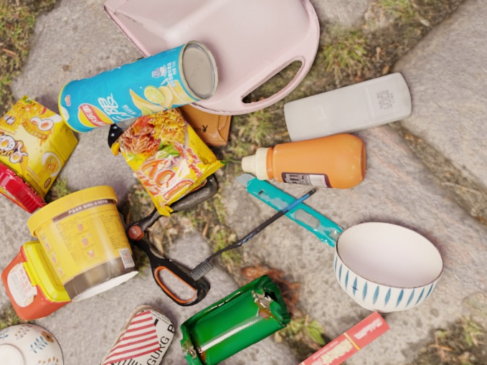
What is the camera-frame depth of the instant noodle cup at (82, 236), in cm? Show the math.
Edge pixels: (65, 195), (104, 291)
Actual size across the line of sight ~ 13.0 cm
Size in pixels = sqrt((104 - 65)**2 + (291 - 195)**2) = 104 px
Focal length ~ 660 px
Distance from the camera = focal length * actual size / size in pixels = 660 * 13.0 / 104 = 82.5 cm
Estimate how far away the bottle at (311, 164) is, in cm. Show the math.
Edge pixels: (241, 160), (366, 160)
Actual size across the line of sight ~ 15.4 cm
Size in pixels = 366 - 241 = 125 px
Distance from the camera = focal length * actual size / size in pixels = 660 * 15.4 / 125 = 81.3 cm
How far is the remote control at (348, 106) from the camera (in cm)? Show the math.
Edge pixels: (287, 127), (410, 93)
Actual size across the line of sight ~ 16.0 cm
Size in pixels = sqrt((410 - 287)**2 + (127 - 93)**2) = 128 px
Distance from the camera = focal length * actual size / size in pixels = 660 * 16.0 / 128 = 82.5 cm
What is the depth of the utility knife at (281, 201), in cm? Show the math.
Edge pixels: (241, 174), (337, 238)
Actual size across the line of sight ~ 14.5 cm
Size in pixels = sqrt((337 - 241)**2 + (238 - 174)**2) = 115 px
Distance from the camera = focal length * actual size / size in pixels = 660 * 14.5 / 115 = 83.2 cm
